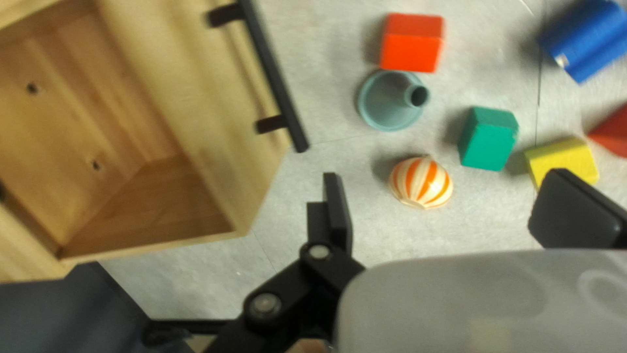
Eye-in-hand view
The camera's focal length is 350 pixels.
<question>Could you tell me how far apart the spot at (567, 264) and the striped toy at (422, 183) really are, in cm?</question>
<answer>About 21.3 centimetres, straight-line.</answer>
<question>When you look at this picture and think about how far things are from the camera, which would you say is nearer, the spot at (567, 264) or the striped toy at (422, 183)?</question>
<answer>The spot at (567, 264) is in front.</answer>
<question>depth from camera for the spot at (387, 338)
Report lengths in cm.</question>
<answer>6.8 centimetres or so.</answer>
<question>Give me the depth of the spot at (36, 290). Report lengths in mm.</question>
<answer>It's roughly 576 millimetres from the lens.</answer>
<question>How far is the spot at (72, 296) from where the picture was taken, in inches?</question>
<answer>It's about 24.5 inches away.</answer>
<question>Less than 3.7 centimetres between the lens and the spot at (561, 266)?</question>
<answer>no</answer>
